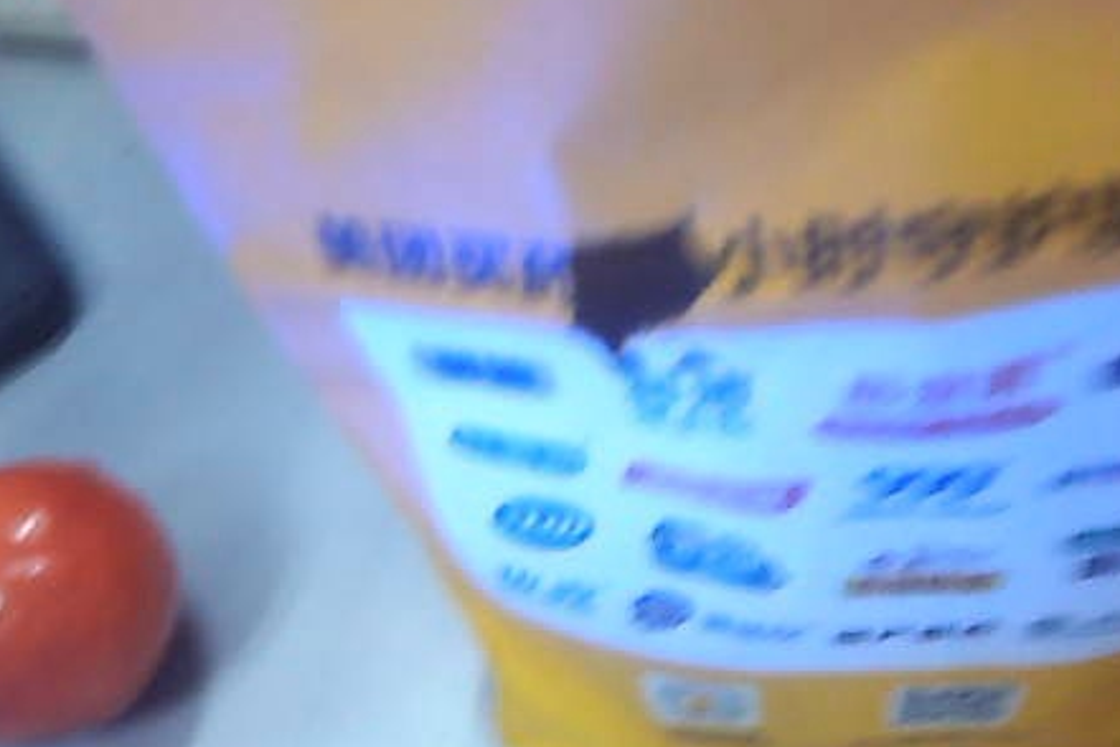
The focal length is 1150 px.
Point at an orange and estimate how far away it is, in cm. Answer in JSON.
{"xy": [31, 603], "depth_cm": 29.4}
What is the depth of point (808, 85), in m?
0.10
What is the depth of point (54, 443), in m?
0.42
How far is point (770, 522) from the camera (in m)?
0.15
